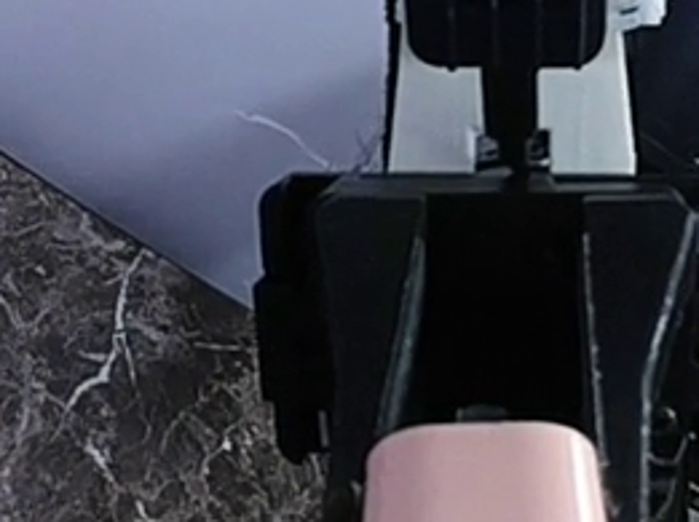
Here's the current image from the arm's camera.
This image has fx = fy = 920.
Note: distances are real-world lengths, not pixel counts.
Going straight from point (x=598, y=277) to point (x=239, y=129) covers 23.5 in.
The camera depth at point (x=153, y=405) is 21.3 in.
Measured from the camera, point (x=370, y=121) is 27.8 in away.
The 3D distance between point (x=346, y=62) and point (x=153, y=405) comes to 11.9 in.
